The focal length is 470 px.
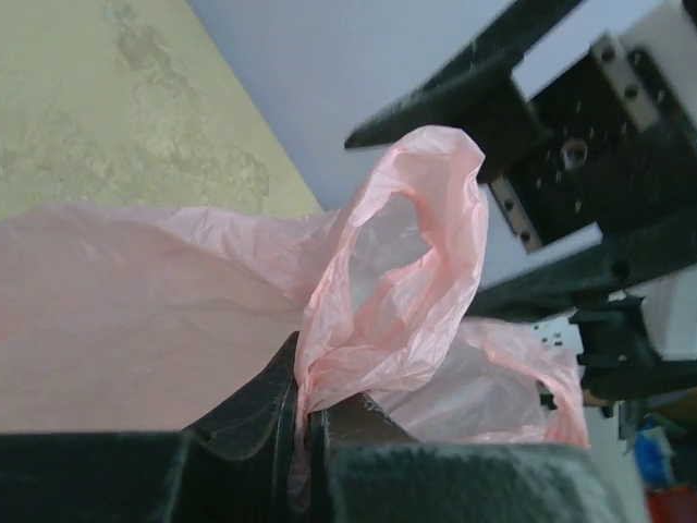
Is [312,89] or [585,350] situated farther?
[312,89]

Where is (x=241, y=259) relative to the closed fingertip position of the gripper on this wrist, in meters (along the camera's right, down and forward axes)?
(-0.031, -0.026, 0.037)

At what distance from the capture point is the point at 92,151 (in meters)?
0.456

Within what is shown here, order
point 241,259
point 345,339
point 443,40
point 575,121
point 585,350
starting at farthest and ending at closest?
1. point 443,40
2. point 585,350
3. point 575,121
4. point 241,259
5. point 345,339

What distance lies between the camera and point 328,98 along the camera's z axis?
0.715 meters

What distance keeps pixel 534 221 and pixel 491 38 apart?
96 mm

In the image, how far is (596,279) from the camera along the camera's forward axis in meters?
0.195

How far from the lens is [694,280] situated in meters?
0.374

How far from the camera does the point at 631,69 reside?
20.6 cm

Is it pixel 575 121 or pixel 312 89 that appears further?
pixel 312 89

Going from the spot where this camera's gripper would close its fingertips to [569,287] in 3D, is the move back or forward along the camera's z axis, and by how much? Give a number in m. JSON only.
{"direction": "forward", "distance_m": 0.050}

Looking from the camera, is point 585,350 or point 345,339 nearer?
point 345,339

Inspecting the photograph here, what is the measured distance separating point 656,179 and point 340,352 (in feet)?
0.555

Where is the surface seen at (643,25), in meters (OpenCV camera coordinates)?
(0.130, -0.104, 0.208)

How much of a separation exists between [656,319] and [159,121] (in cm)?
56.1

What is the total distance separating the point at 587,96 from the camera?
22.4cm

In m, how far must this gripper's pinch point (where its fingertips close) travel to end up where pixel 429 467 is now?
0.118

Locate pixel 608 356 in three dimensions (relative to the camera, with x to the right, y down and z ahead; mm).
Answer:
(269, 99, 487)

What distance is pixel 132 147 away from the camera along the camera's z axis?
1.645 feet

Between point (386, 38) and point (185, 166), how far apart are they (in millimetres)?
325

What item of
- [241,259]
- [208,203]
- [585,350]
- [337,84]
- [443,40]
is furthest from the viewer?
[337,84]

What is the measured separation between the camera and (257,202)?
0.659 metres

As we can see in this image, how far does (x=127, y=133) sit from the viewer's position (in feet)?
1.643

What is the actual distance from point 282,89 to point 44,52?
344mm

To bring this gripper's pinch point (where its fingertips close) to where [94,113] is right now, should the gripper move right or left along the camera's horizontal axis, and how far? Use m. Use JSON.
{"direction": "left", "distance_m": 0.250}

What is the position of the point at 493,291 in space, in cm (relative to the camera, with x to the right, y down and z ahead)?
(6.3, 1.3, 20.5)

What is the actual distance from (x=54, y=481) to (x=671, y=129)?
0.236 metres
